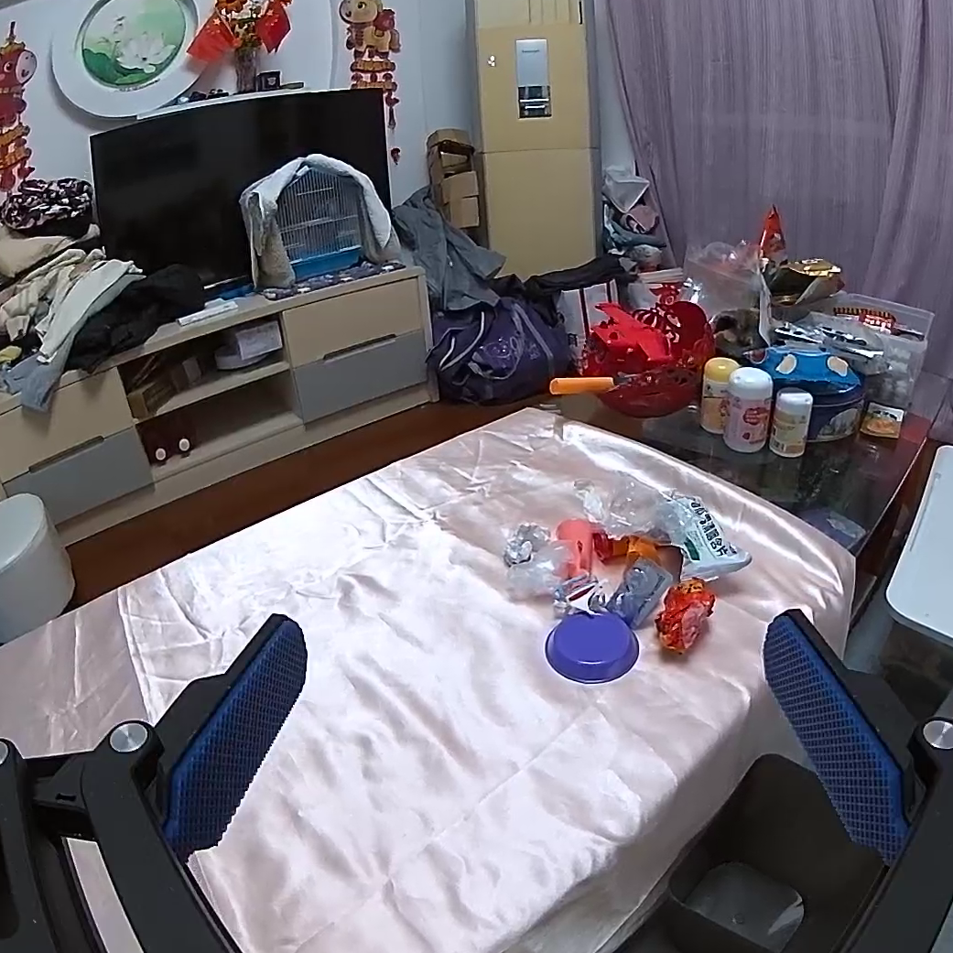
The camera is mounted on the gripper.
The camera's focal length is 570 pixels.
Would the red-orange wrapper have to move leftward in the picture to reach its centre? Format: JSON
=> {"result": "yes"}
Is it true that the red-orange wrapper is anywhere but the left half of the image? Format: JSON
=> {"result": "yes"}
